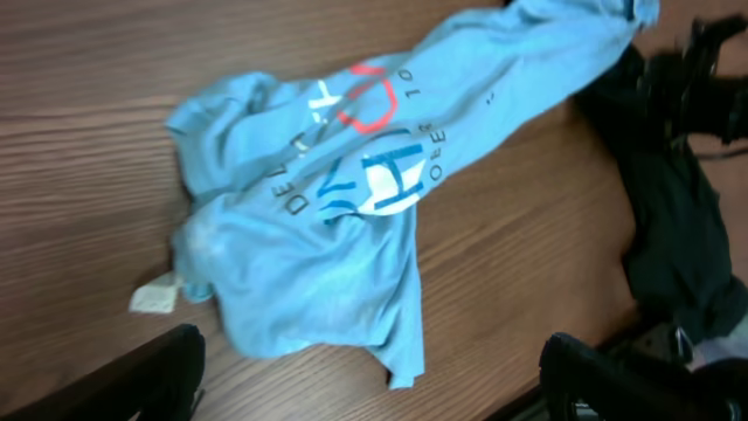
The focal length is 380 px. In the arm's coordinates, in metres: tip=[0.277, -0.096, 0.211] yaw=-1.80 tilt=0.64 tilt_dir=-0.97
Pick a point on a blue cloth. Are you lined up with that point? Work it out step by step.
Blue cloth: pixel (316, 157)
Spot straight below the gripper: (251, 258)
Gap right in the image ≈ 0.050 m
Gap up in the image ≈ 0.075 m
Image right, in the arm's axes = (cos(yaw), sin(yaw)) = (cos(-1.80), sin(-1.80)) = (-0.227, -0.974)
Image up, in the arm's axes = (-sin(yaw), cos(yaw)) = (0.974, -0.227)
Move = gap right · image right + gap up · image up = 0.050 · (-0.227, -0.974) + 0.075 · (0.974, -0.227) = (0.062, -0.066) m
Target = tip + move = (0.277, -0.096) + (0.062, -0.066) = (0.339, -0.162) m
Distance to move = √(0.062² + (-0.066)²) = 0.091 m
Lined up (within 0.02 m)? 0.091 ≥ 0.02, so no
